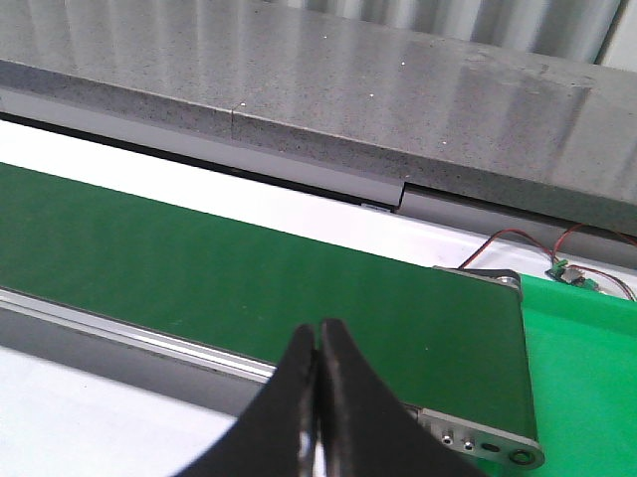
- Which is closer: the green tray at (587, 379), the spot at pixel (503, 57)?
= green tray at (587, 379)
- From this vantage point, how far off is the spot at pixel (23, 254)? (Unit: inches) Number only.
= 15.6
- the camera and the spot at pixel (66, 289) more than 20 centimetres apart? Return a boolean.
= True
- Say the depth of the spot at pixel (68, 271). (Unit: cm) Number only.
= 38.7
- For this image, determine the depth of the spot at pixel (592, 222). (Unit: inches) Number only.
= 21.9
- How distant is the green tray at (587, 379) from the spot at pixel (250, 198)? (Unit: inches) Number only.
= 16.2
